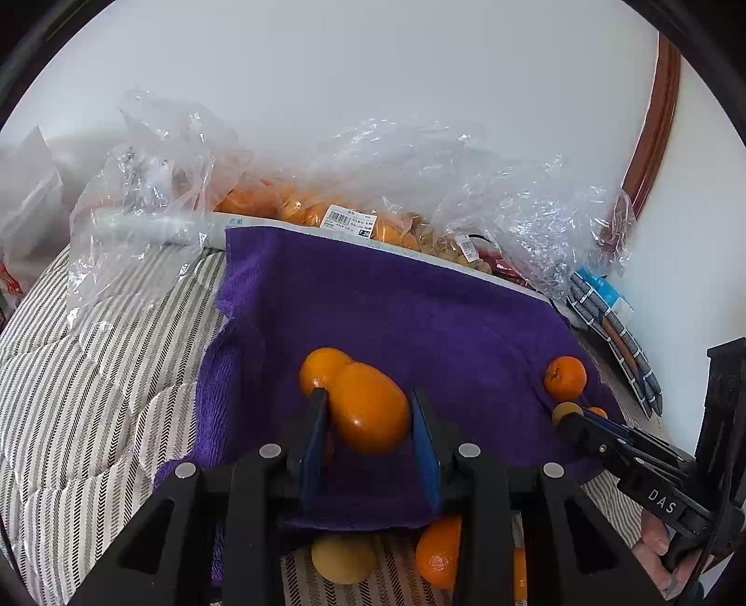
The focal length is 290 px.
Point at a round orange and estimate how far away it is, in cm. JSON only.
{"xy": [322, 368], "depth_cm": 13.9}
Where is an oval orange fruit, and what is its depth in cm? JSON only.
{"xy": [371, 408], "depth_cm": 10.3}
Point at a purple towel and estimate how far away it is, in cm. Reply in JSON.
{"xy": [397, 308], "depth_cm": 24.2}
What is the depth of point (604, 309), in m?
0.33
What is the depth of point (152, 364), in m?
0.14
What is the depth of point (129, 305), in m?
0.16
